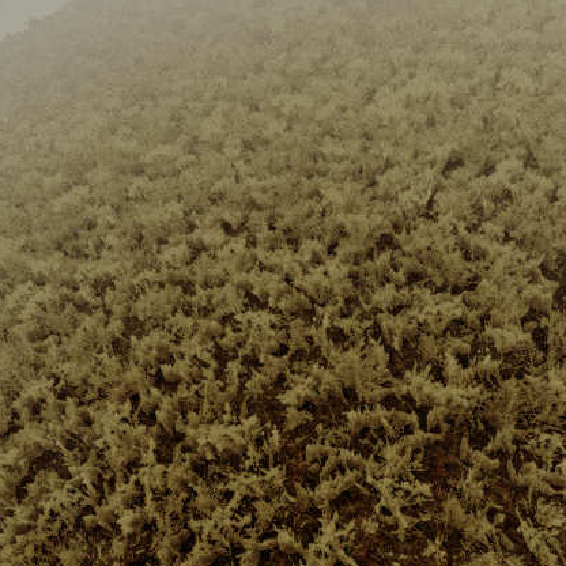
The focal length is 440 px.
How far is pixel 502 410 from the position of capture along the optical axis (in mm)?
4683

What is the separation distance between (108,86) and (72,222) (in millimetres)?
7683

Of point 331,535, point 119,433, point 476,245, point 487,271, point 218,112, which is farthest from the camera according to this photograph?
point 218,112

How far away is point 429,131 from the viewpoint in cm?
810

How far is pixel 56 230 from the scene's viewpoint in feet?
24.7

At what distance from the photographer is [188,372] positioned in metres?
5.63

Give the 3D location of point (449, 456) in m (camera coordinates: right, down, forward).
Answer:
(1.65, 1.70, 4.71)

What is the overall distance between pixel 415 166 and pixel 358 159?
3.20ft

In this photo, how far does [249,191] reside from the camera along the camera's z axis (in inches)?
297

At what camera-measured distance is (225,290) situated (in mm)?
6375

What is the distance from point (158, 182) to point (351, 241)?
13.1 ft

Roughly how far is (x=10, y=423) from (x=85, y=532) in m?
2.15

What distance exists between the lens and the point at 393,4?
490 inches

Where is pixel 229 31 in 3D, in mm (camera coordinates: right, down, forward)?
(-1888, -8757, 14200)

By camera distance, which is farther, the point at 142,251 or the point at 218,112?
the point at 218,112

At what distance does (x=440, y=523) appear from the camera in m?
4.36

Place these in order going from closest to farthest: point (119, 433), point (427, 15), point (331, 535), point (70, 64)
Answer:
1. point (331, 535)
2. point (119, 433)
3. point (427, 15)
4. point (70, 64)

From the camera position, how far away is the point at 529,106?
802 centimetres

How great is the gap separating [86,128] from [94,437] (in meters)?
8.83

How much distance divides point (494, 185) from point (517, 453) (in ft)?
13.4

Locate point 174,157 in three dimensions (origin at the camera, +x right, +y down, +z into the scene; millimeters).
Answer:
(-2345, -2730, 8981)

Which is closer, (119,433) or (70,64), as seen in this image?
(119,433)

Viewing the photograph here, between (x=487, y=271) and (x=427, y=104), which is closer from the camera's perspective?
(x=487, y=271)
